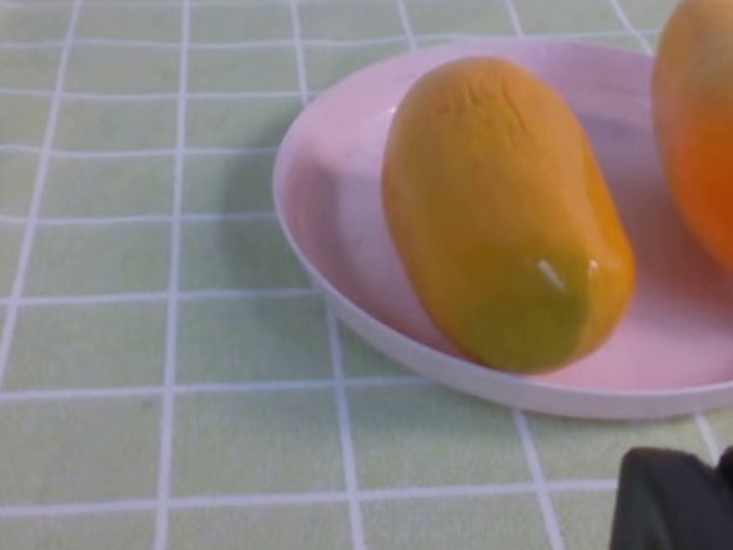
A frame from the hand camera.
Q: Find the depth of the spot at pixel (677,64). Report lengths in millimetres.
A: About 329 mm
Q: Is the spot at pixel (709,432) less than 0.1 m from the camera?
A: No
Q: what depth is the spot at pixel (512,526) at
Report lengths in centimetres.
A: About 25.3 cm
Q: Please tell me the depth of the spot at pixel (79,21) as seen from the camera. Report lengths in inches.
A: About 17.1 in
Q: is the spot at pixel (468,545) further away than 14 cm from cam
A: Yes
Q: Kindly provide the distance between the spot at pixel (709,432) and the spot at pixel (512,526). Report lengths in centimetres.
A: About 6.3 cm
